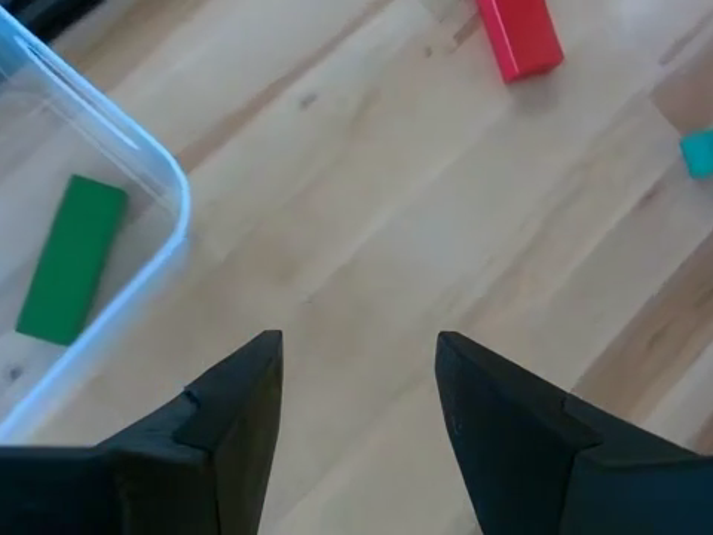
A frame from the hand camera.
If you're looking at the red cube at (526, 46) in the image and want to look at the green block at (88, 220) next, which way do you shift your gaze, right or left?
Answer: left
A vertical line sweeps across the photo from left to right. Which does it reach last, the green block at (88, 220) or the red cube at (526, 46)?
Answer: the red cube
